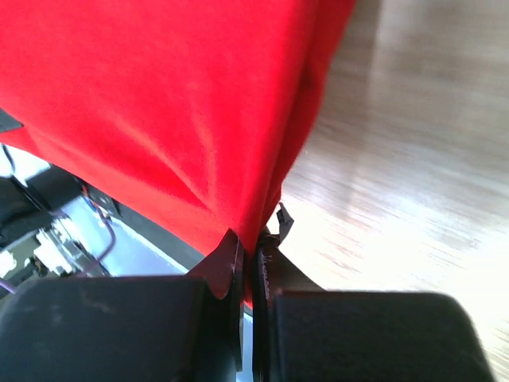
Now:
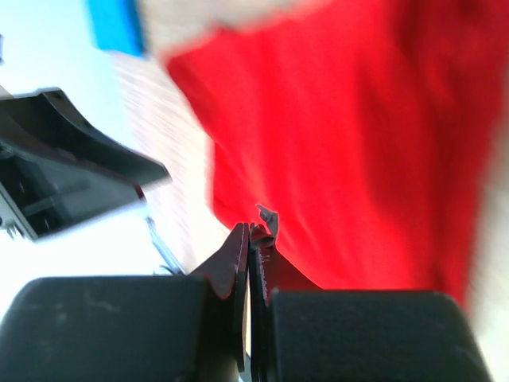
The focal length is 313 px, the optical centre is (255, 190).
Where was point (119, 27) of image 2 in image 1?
out of view
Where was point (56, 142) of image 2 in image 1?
out of view
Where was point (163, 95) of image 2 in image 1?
out of view
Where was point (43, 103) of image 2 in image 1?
out of view
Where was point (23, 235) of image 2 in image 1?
out of view
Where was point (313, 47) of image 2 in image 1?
out of view
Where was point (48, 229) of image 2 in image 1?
out of view
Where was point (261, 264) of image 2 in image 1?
on the gripper
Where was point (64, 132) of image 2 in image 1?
out of view
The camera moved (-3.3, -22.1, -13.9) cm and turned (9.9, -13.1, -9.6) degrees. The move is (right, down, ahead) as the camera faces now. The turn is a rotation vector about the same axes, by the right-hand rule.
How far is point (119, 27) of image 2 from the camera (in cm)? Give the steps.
In image 1: out of view, so can't triangulate
Depth ≈ 41.0 cm
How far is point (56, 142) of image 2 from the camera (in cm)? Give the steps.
In image 1: out of view, so can't triangulate
Depth ≈ 24.8 cm
